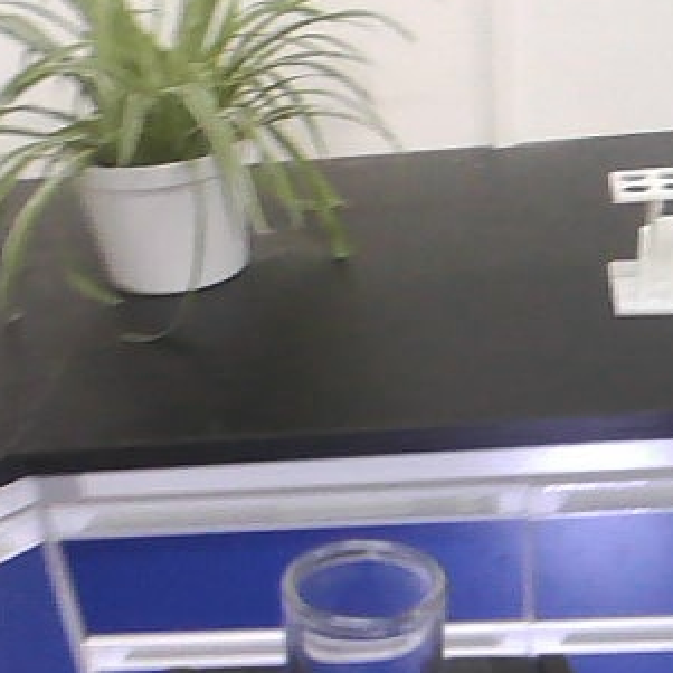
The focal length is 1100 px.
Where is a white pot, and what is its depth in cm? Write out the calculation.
Location: (153, 215)
Endpoints: (94, 234), (243, 220)
Apparent span = √((243 − 94)² + (234 − 220)²) = 150 px
True span ≈ 14.2 cm
Depth = focal length × true span ÷ apparent span = 1100 × 14.2 ÷ 150 = 104.1 cm
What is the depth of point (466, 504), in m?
0.867
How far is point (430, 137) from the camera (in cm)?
141.6
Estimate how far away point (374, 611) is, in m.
0.113
